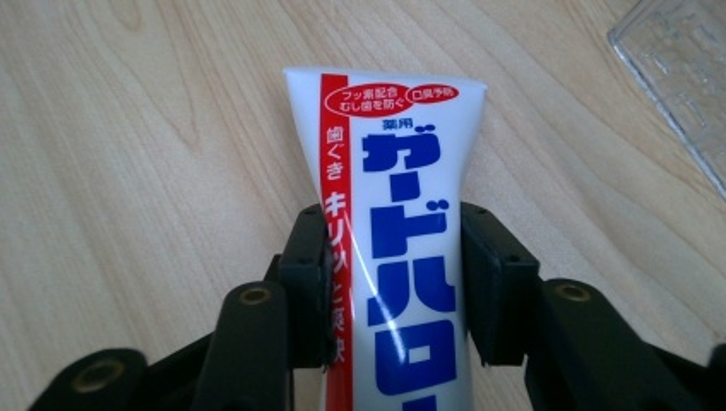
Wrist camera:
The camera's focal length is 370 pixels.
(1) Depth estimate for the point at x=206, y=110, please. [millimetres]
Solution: 124 millimeters
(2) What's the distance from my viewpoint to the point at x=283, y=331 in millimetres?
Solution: 58 millimeters
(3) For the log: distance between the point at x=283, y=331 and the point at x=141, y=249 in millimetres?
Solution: 81 millimeters
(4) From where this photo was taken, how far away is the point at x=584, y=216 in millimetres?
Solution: 120 millimeters
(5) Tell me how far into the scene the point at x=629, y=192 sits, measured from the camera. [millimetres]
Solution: 121 millimeters
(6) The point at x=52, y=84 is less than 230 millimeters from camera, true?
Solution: yes
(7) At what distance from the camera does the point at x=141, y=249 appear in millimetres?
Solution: 116 millimeters
